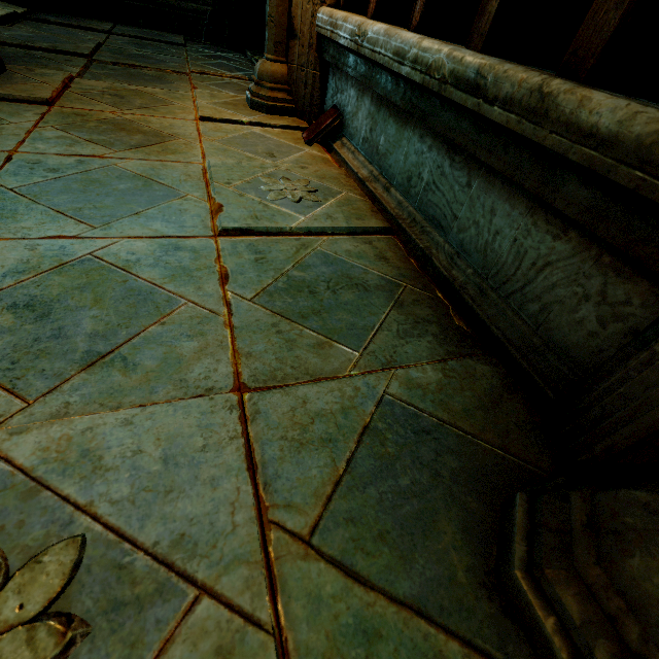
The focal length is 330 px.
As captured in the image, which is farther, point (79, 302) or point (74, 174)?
point (74, 174)

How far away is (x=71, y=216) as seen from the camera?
1511mm

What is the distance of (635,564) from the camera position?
22.0 inches

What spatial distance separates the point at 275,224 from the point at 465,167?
37.7 inches

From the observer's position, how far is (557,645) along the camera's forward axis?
629mm

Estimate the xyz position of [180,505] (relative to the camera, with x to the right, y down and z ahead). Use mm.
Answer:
(-339, 400, 750)

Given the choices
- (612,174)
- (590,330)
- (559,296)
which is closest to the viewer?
(612,174)

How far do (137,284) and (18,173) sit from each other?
1.14m

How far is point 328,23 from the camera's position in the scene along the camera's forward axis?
2436mm

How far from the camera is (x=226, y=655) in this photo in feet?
1.96

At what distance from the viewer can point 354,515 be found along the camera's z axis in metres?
0.81

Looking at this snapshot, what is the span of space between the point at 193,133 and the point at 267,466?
2655 mm

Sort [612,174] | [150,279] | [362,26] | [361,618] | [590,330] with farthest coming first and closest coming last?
[362,26]
[150,279]
[590,330]
[612,174]
[361,618]

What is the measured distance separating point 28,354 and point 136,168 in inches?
56.6

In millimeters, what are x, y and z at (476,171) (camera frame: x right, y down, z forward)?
(666, -718, 1496)

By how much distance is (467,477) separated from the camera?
927 millimetres

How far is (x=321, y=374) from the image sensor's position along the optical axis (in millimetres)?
1129

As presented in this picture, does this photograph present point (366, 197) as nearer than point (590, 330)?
No

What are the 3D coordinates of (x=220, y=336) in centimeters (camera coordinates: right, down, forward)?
(-39, 2, 117)

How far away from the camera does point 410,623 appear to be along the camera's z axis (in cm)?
68

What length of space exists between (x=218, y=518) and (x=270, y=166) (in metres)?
2.14

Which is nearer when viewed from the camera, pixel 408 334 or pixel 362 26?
pixel 408 334

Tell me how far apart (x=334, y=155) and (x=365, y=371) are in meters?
2.25
